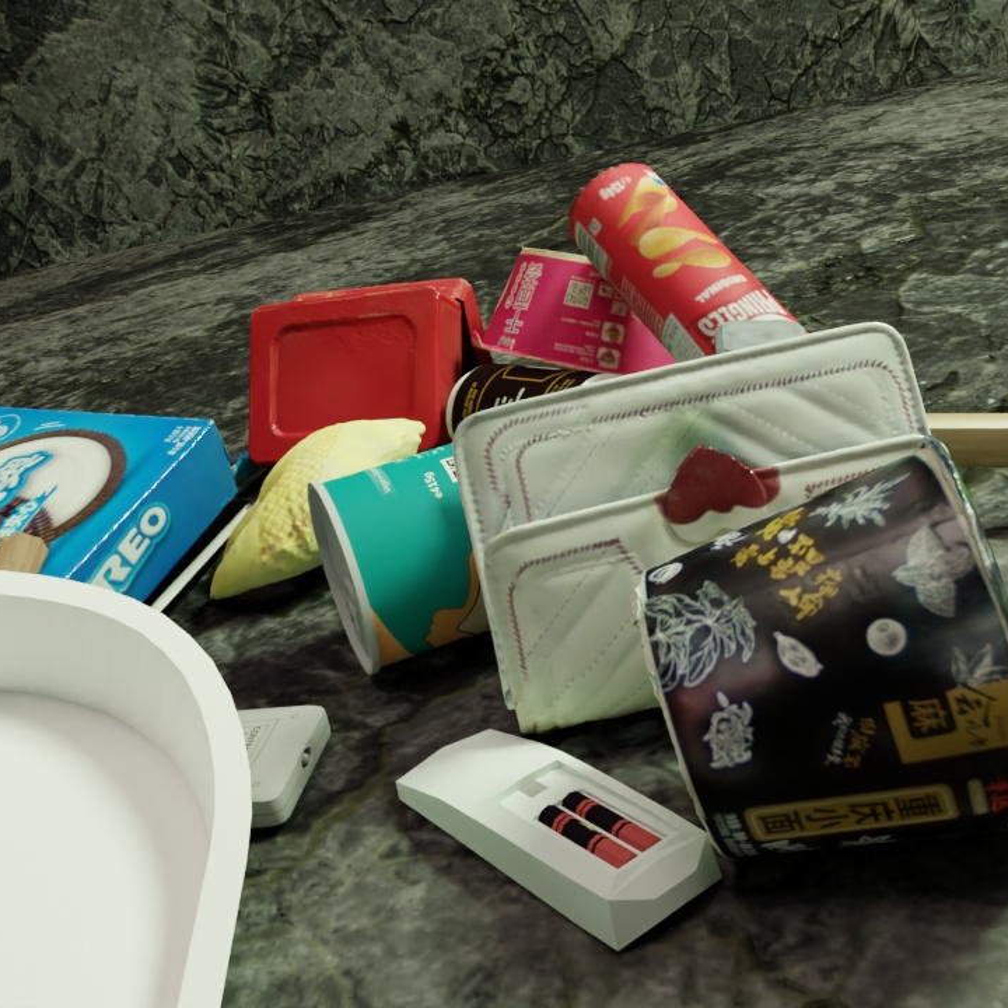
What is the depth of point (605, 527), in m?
0.50
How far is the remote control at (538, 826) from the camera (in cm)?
48.0
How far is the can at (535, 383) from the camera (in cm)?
84.7
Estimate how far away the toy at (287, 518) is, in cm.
79.0
